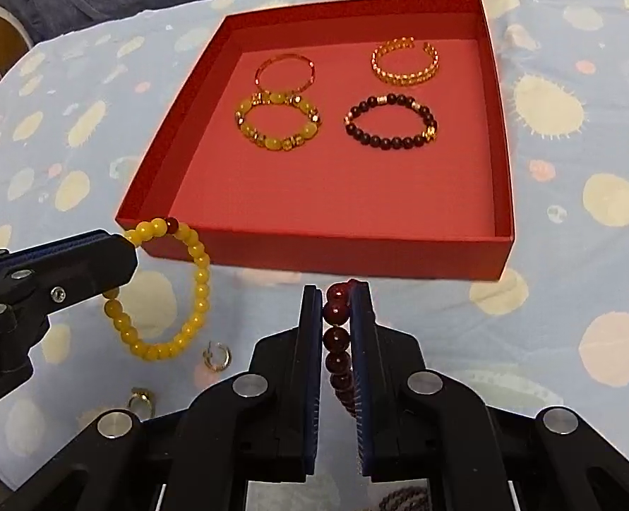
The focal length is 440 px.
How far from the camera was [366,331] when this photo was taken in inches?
4.00

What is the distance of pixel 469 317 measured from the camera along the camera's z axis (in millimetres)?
235

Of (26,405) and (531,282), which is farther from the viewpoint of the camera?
(26,405)

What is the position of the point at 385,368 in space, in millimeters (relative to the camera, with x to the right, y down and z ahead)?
(15, 24, 90)

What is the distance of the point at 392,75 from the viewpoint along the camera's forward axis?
33.0cm

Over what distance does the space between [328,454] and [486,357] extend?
10.0cm

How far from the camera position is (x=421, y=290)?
0.820 ft

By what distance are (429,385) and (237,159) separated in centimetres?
28.5

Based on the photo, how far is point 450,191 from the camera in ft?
0.91

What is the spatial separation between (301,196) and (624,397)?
246mm

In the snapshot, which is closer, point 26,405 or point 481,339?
point 481,339

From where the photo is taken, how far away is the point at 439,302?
0.24 meters

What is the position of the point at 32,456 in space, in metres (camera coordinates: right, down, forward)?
(-0.208, 0.157, 0.251)

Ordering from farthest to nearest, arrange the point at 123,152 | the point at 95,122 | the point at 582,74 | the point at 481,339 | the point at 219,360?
1. the point at 95,122
2. the point at 123,152
3. the point at 582,74
4. the point at 219,360
5. the point at 481,339

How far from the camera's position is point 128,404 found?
25.9 centimetres

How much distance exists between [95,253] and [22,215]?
329mm

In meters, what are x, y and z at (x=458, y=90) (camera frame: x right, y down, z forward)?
(0.115, -0.129, 0.317)

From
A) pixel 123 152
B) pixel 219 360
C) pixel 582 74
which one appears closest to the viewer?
pixel 219 360

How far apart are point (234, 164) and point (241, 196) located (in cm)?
3.5

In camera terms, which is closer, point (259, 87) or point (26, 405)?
point (26, 405)

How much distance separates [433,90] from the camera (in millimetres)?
323

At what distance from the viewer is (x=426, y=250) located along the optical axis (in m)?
0.22

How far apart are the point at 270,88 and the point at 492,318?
0.888 feet
